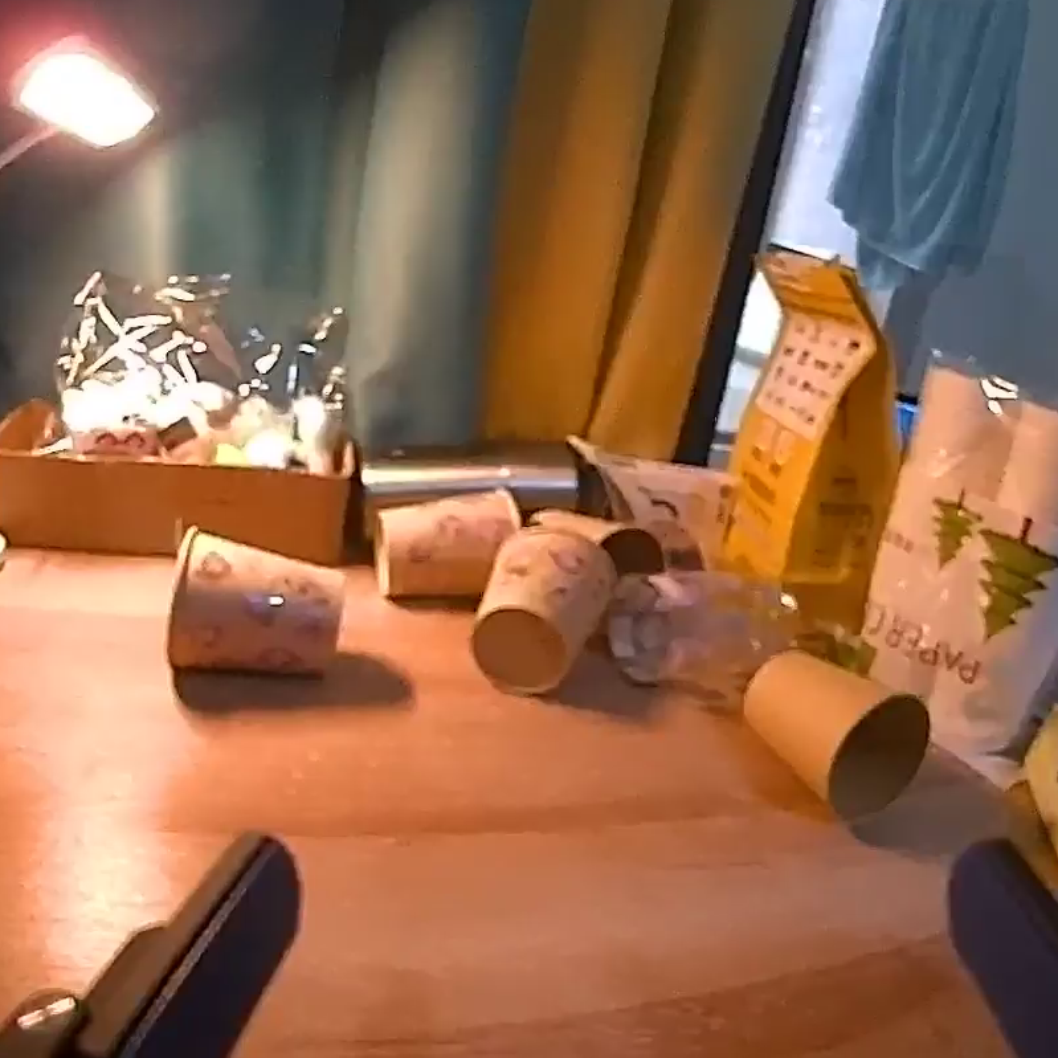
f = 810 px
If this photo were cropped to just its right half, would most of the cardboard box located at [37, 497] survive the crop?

no

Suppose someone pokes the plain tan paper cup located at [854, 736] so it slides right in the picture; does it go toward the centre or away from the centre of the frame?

away from the centre

